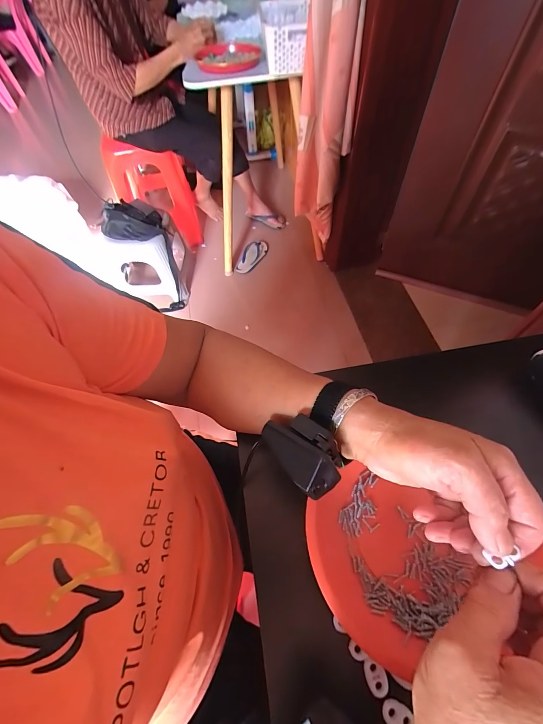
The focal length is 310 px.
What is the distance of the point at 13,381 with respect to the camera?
16.7cm

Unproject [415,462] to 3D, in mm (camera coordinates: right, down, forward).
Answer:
(90, 63, 196)

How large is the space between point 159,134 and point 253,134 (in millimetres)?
1055

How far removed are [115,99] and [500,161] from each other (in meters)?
1.287

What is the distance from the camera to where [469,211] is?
111.9cm

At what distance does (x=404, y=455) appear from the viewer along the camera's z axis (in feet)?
0.660

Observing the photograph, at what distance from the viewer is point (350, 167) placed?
1111 mm

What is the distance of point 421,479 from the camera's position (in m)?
0.199

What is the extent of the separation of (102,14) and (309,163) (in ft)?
2.399

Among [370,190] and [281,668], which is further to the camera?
[370,190]

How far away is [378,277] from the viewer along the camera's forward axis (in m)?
1.487

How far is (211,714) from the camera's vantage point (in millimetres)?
398

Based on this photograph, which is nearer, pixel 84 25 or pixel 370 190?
pixel 84 25

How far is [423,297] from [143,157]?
52.77 inches

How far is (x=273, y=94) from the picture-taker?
1.831 m

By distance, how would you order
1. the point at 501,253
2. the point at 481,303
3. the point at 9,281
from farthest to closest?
the point at 481,303 → the point at 501,253 → the point at 9,281

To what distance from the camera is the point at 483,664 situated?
0.156m

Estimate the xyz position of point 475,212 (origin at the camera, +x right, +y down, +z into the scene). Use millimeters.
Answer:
(725, -532, 1109)

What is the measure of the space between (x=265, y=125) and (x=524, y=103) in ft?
5.561

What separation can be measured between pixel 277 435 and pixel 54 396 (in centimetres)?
15.4

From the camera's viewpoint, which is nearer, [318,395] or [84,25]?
[318,395]

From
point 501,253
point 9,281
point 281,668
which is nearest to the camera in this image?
point 9,281

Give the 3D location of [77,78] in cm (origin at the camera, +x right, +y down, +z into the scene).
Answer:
(-64.7, -94.6, 104.3)
